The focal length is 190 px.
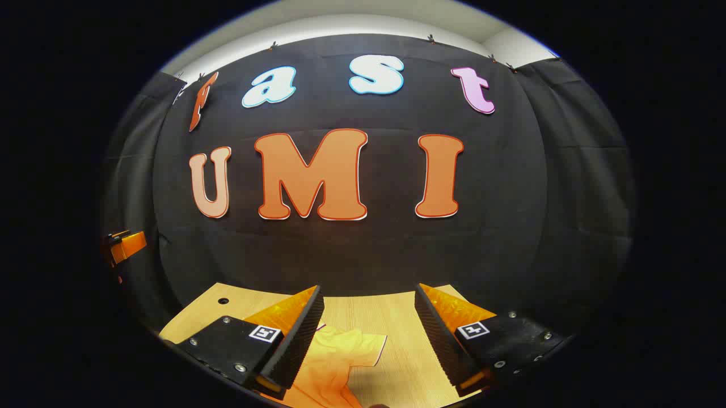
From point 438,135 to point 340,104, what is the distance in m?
0.331

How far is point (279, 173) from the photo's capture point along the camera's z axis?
0.511 metres

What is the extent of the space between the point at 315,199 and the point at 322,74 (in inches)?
19.18

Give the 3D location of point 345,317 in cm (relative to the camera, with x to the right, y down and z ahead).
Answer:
(-6.4, 41.7, 51.3)

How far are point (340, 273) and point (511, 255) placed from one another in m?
0.848

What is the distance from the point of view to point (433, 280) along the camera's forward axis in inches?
25.98

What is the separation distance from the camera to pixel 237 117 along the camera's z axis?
1.483 ft

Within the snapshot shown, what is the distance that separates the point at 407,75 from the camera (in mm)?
453

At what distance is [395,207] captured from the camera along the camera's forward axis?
567 millimetres

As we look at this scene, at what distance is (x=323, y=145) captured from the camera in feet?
1.642

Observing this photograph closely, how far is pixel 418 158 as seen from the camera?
20.97 inches

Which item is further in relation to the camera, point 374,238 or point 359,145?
point 374,238

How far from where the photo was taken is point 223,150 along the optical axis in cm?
47.6

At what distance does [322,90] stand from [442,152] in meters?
0.453

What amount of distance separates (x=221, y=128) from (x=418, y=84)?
0.733m

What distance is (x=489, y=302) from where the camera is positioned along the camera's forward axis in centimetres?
66.5

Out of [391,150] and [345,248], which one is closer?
[391,150]

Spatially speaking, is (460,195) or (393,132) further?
(460,195)

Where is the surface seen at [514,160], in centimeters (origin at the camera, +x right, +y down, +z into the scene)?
(64.0, -23.1, 55.4)

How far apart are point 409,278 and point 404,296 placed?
0.088 m

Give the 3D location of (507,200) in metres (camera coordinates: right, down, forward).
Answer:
(0.610, -0.039, 0.595)
